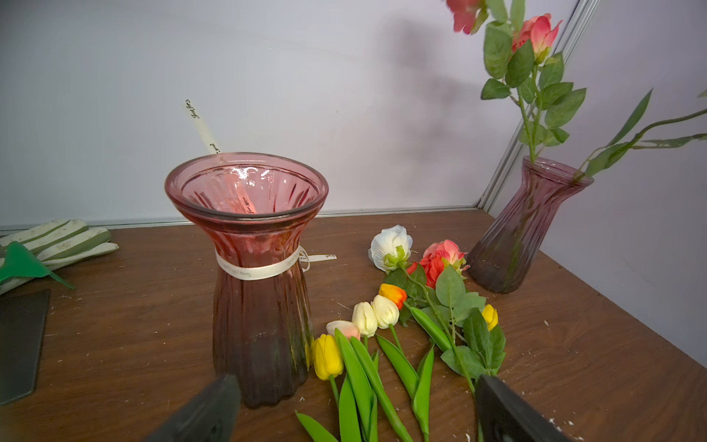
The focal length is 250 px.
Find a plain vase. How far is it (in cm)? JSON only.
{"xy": [251, 197], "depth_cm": 19.3}
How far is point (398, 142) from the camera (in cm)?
57.2
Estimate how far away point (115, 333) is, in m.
0.288
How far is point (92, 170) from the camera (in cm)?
40.3
